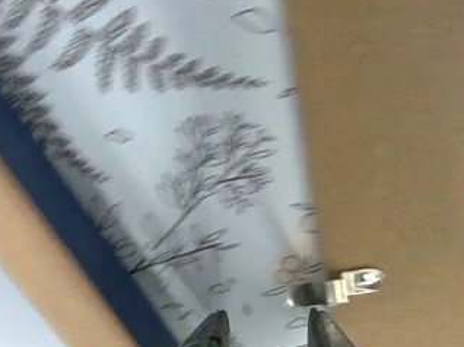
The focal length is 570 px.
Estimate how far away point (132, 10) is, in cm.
11.7
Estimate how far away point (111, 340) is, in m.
0.134
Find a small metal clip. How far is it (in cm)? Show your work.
Location: (364, 280)
Endpoints: (287, 303), (384, 276)
Apparent size = √((384 − 287)² + (303 − 276)²) = 101 px
Physical size ≈ 2.6 cm
Depth = focal length × physical size ÷ apparent size = 570 × 2.6 ÷ 101 = 14.7 cm
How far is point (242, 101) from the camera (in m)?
0.126
